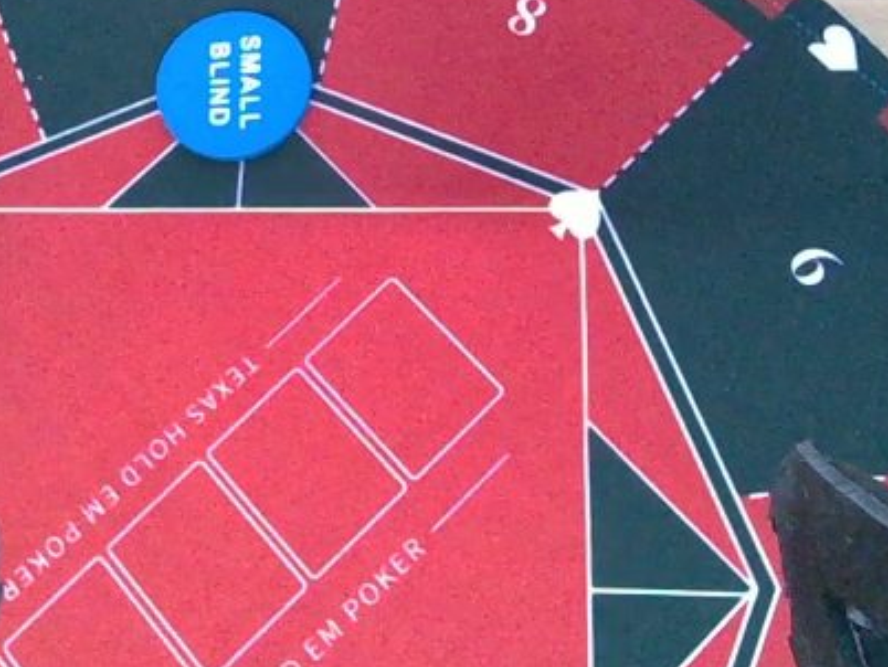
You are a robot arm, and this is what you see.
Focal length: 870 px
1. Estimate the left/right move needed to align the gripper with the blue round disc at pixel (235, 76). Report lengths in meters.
Probably 0.045m left.
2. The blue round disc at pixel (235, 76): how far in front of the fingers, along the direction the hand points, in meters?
0.188m from the fingertips.
